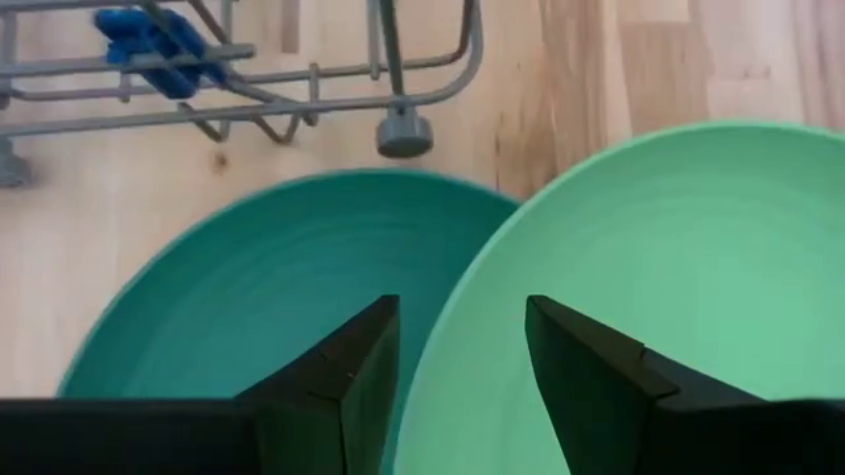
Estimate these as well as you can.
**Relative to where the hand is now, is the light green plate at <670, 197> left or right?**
right

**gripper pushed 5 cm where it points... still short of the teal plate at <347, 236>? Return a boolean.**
true

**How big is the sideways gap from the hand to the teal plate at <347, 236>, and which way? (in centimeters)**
left by 4.9

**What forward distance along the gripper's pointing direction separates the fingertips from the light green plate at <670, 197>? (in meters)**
0.066

